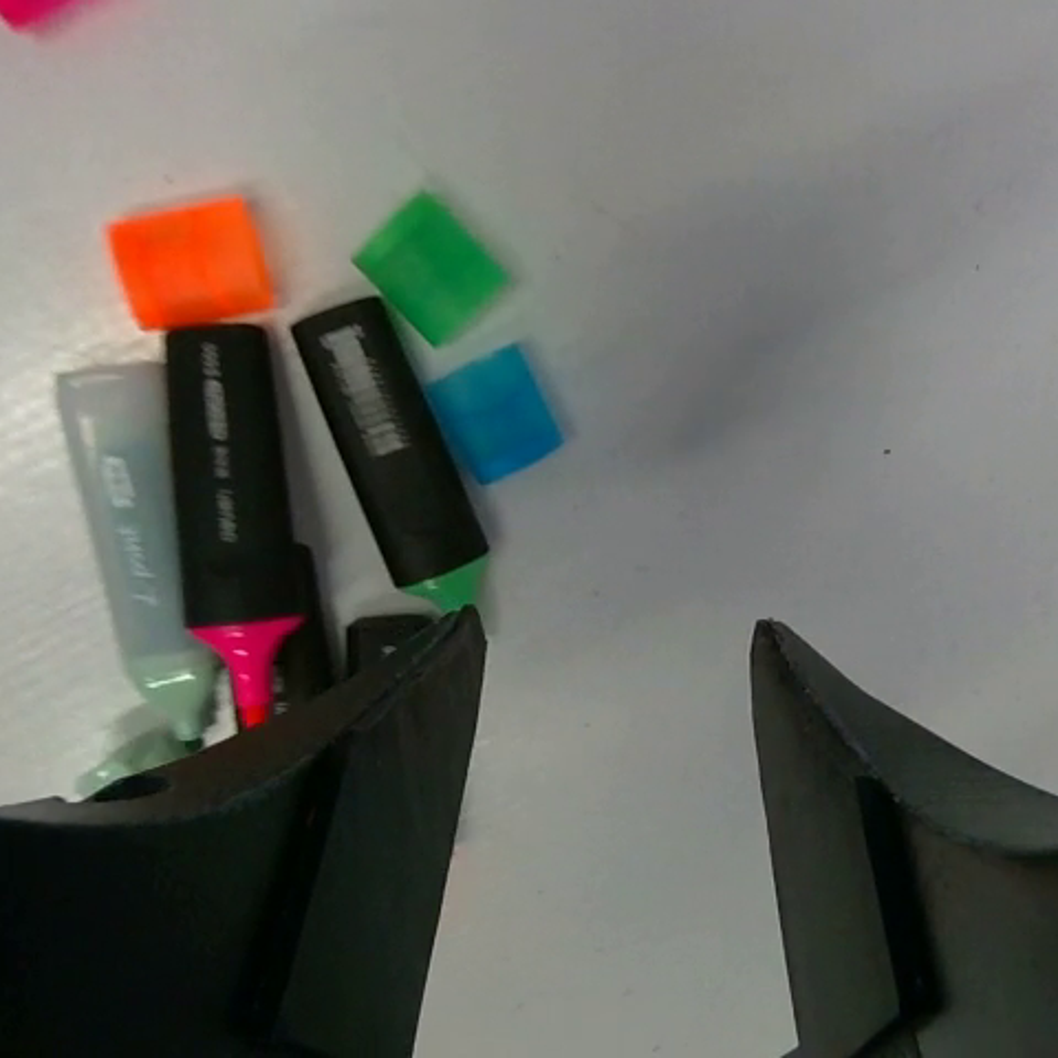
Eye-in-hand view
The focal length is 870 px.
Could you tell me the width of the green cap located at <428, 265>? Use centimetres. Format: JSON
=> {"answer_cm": 3.1}
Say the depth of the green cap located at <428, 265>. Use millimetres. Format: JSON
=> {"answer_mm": 218}
